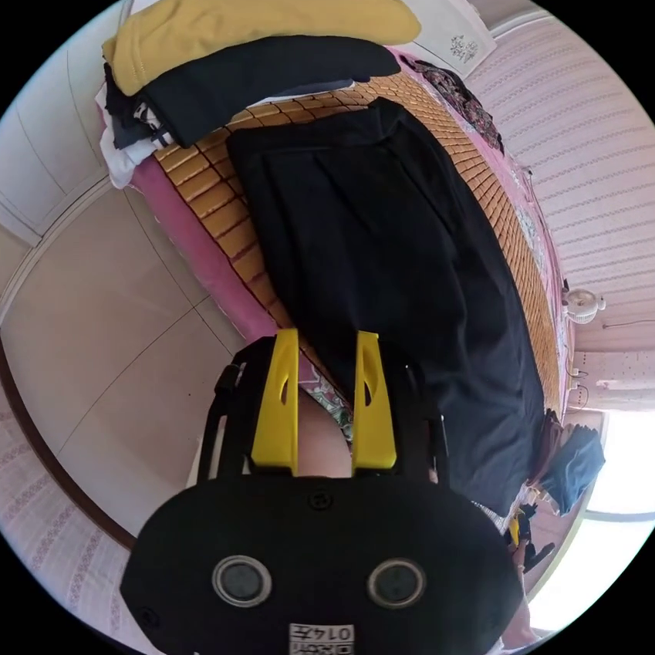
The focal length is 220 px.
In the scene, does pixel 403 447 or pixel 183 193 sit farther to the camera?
pixel 183 193

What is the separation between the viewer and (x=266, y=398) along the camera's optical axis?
78 millimetres

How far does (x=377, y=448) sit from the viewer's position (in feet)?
0.21

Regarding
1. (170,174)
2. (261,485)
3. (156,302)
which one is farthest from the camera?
(156,302)

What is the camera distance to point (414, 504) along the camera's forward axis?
1.67 inches

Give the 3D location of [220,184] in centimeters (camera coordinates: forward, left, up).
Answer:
(13.8, 8.5, 11.3)

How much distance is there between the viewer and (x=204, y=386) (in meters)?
0.51

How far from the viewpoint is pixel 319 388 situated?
0.17 meters

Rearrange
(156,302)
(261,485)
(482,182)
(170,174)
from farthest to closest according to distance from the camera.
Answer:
(156,302) > (482,182) > (170,174) > (261,485)

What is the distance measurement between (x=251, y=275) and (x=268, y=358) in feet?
0.25

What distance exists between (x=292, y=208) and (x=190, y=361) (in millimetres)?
517

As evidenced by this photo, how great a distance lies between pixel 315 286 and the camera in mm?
146

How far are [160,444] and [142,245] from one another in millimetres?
551

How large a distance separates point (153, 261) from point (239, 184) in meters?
0.51

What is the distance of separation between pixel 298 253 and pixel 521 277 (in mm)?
545

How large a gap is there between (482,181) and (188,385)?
0.89 meters

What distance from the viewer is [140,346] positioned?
43.8 centimetres

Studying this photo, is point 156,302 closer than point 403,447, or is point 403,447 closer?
point 403,447

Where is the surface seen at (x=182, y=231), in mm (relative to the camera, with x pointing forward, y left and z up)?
(147, 121, 81)

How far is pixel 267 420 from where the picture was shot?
70 mm

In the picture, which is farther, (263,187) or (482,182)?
(482,182)

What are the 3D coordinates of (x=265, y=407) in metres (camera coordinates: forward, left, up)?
(0.075, 0.023, -0.029)

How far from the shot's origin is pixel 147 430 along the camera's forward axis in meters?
0.43
